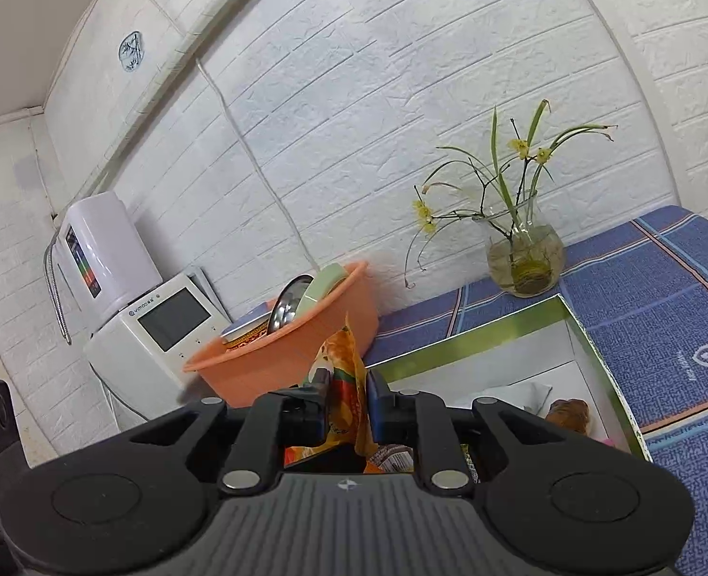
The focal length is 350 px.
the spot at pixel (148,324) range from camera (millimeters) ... 649
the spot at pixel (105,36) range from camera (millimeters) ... 621
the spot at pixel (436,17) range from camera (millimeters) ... 410
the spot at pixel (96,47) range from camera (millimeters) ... 647
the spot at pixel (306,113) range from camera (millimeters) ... 553
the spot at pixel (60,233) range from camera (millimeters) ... 643
